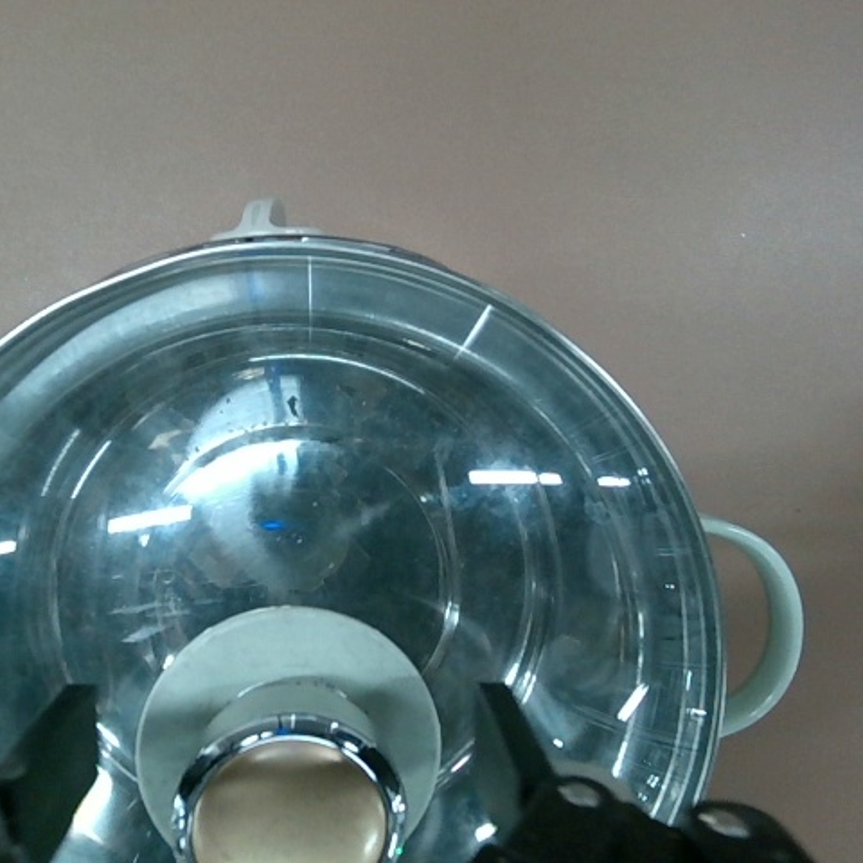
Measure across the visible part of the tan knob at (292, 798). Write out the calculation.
Physical size ≈ 3.9 cm
Edges: (195, 798), (387, 798)
Size in the image = 387 - 195 = 192 px
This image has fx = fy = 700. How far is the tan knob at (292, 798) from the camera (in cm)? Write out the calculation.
Distance from the camera = focal length × physical size / size in the image = 700 × 3.9 / 192 = 14.2 cm
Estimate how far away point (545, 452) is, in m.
0.182
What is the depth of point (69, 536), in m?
0.192
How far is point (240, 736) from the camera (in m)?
0.141
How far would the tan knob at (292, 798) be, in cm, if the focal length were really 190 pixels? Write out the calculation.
Distance from the camera = focal length × physical size / size in the image = 190 × 3.9 / 192 = 3.9 cm
